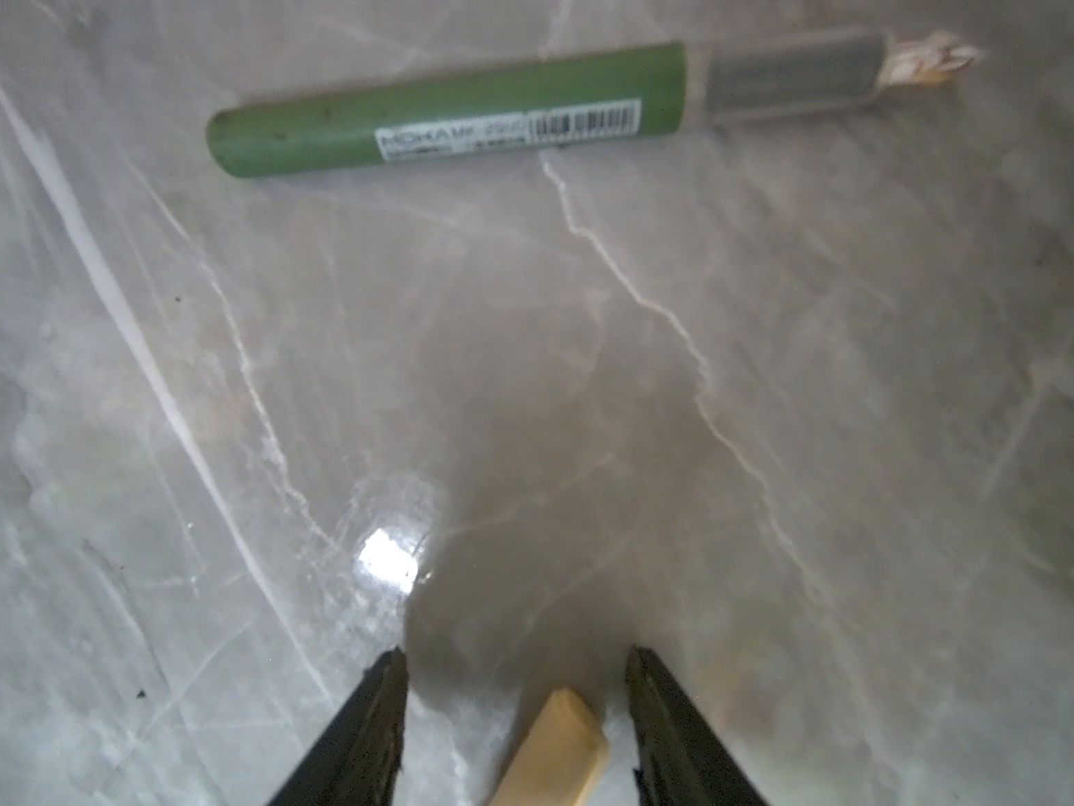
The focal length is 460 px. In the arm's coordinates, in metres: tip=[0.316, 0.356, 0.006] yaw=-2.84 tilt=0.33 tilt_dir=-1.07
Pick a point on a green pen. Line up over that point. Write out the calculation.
Green pen: pixel (651, 90)
Spot straight below the gripper: (517, 665)
Error right in the image ≈ 0.022 m
Error up in the image ≈ 0.100 m
Image right, in the arm's axes = (cos(yaw), sin(yaw)) = (cos(-2.84), sin(-2.84)) = (-0.955, -0.297)
Image up, in the arm's axes = (-sin(yaw), cos(yaw)) = (0.297, -0.955)
Move = error right × image right + error up × image up = 0.022 × (-0.955, -0.297) + 0.100 × (0.297, -0.955) = (0.009, -0.102) m
New position = tip + move = (0.316, 0.356) + (0.009, -0.102) = (0.325, 0.254) m
Distance to move = √(0.009² + (-0.102)²) = 0.102 m
Already lined up (within 0.02 m)? 0.102 ≥ 0.02, so no
